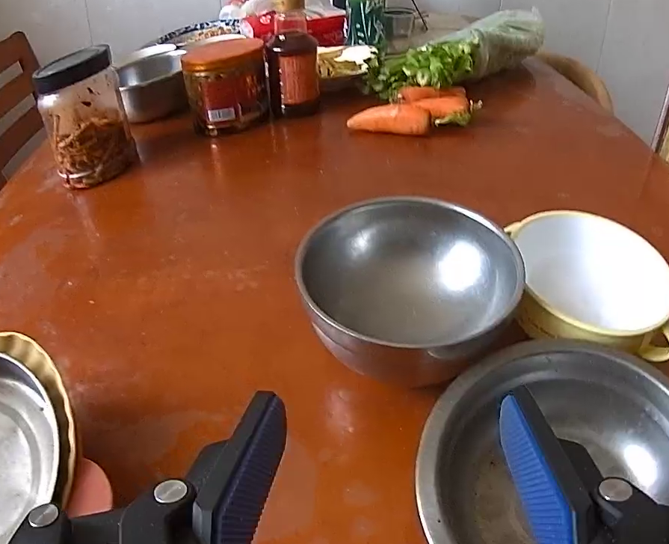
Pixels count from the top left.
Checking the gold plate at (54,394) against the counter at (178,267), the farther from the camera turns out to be the counter.
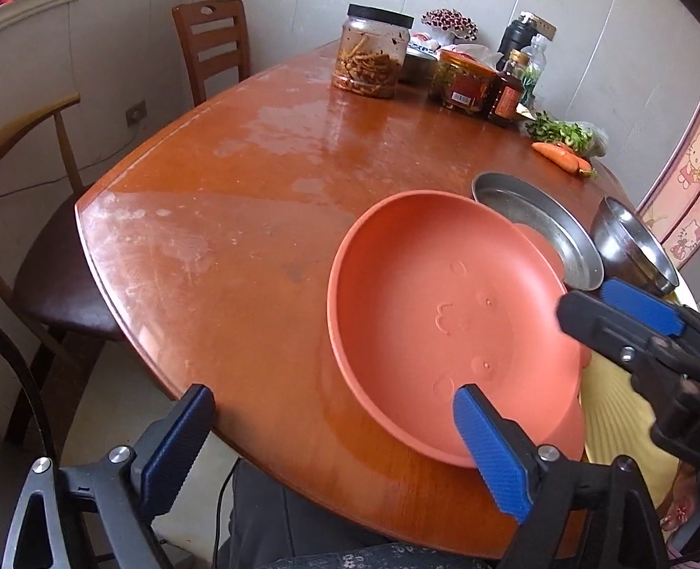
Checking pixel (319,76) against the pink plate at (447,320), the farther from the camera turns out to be pixel (319,76).
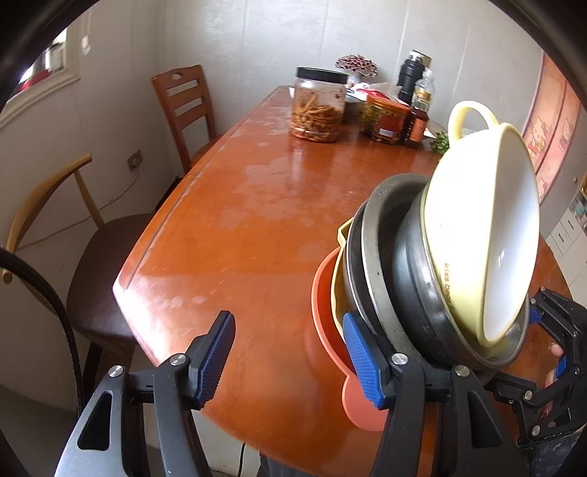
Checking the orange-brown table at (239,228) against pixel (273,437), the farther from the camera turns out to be the orange-brown table at (239,228).
